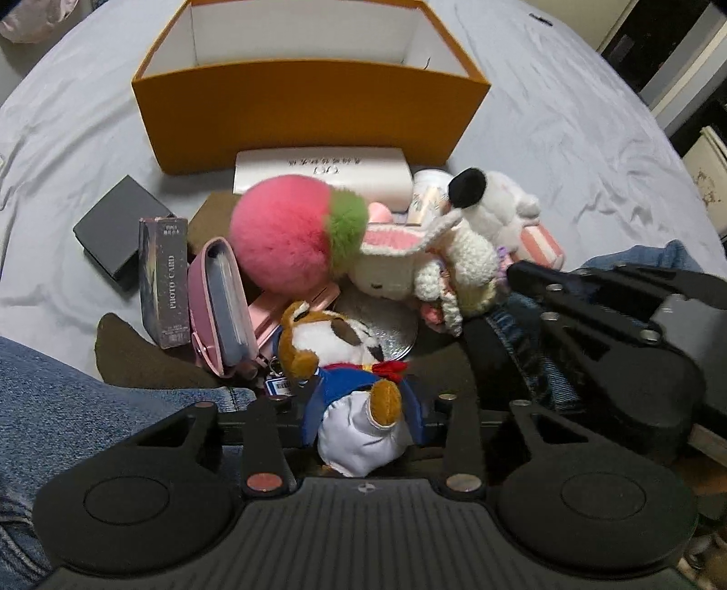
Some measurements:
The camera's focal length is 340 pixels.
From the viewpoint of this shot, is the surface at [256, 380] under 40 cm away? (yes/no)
Yes
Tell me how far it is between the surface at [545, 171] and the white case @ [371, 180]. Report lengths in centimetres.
Approximately 25.2 cm
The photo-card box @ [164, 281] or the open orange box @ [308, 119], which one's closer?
The photo-card box
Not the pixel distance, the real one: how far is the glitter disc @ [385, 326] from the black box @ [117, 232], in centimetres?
Approximately 22.1 cm
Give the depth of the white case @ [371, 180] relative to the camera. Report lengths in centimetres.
Approximately 27.3 cm
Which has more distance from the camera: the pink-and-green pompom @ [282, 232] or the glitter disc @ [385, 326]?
The glitter disc
